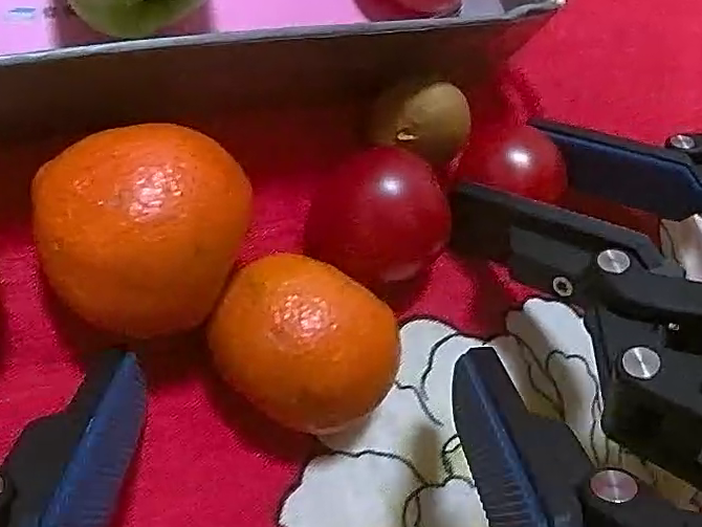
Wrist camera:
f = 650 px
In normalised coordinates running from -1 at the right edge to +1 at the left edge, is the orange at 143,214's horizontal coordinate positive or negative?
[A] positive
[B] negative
A
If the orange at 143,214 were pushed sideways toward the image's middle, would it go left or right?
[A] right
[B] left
A
